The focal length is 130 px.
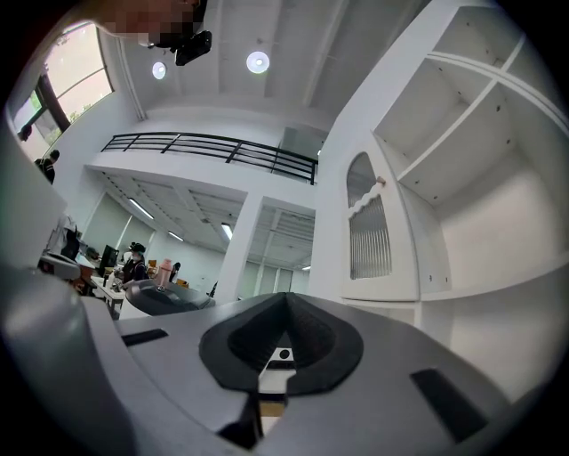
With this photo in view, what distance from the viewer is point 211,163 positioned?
185.4cm

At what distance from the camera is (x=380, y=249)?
1.071ft

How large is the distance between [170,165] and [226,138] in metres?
1.271

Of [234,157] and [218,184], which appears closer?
[218,184]

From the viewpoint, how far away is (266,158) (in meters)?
2.385

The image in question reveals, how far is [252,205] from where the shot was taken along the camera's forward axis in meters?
1.719

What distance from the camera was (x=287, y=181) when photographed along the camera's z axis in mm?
2005

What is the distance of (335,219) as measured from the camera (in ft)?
4.015

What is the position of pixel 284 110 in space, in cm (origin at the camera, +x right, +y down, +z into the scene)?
(-4.7, -312.7, 297.2)

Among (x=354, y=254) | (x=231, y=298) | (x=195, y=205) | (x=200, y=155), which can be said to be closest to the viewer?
(x=354, y=254)

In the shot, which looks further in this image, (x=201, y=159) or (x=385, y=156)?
(x=201, y=159)

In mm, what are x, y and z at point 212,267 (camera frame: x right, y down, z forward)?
(-3601, 2037, 6005)

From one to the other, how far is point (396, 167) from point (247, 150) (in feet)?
8.531

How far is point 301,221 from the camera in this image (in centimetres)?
271.6

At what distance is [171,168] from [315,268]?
8.557 feet

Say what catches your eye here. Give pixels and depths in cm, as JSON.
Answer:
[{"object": "door", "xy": [373, 228], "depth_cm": 37.3}]

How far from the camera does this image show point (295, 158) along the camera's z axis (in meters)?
2.627

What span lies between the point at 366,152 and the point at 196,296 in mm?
1292
